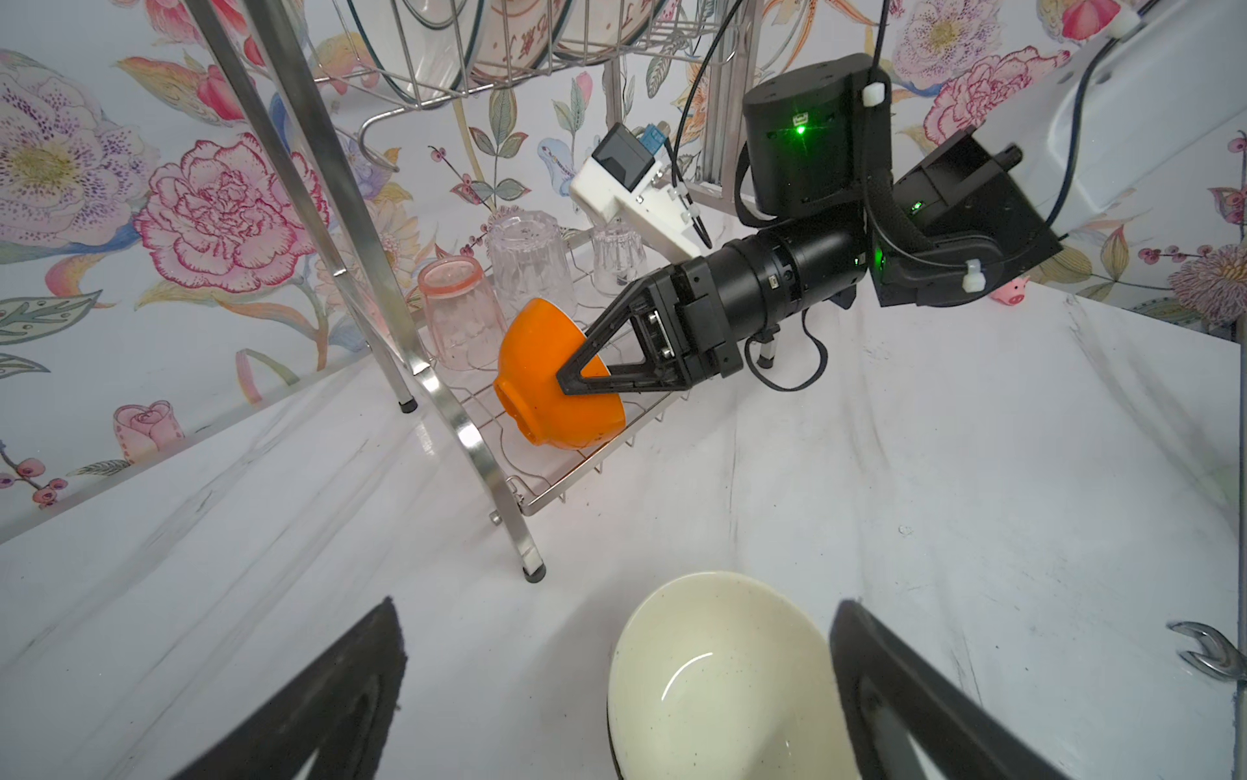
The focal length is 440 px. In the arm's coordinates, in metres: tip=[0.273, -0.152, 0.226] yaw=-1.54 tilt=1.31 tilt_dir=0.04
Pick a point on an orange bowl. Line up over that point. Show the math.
Orange bowl: pixel (565, 420)
Where the gripper would land: (632, 765)
Error right in the image ≈ -0.036 m
Error up in the image ≈ 0.162 m
Image right, in the arm's axes = (cos(yaw), sin(yaw)) = (cos(-1.54), sin(-1.54)) = (0.031, -1.000)
Image up, in the arm's axes = (-sin(yaw), cos(yaw)) = (1.000, 0.031)
Move = error right × image right + error up × image up = -0.036 × (0.031, -1.000) + 0.162 × (1.000, 0.031) = (0.161, 0.041) m
Goal = tip + move = (0.273, -0.152) + (0.161, 0.041) = (0.434, -0.111) m
Length of the move = √(0.161² + 0.041²) = 0.166 m
Lined up already (within 0.02 m)? 0.166 ≥ 0.02, so no
